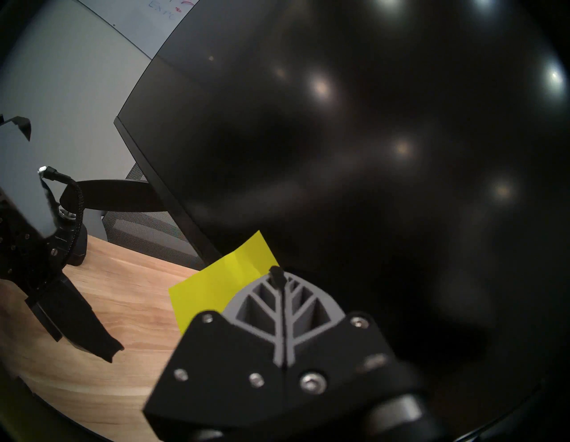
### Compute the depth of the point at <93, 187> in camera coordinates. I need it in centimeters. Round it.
28 centimeters

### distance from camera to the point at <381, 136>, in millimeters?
105 millimeters

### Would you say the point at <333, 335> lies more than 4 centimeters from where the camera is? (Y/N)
Y

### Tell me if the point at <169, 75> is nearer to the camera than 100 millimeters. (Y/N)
N

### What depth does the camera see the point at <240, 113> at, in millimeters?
164 millimeters

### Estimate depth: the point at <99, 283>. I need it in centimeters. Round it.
30 centimeters

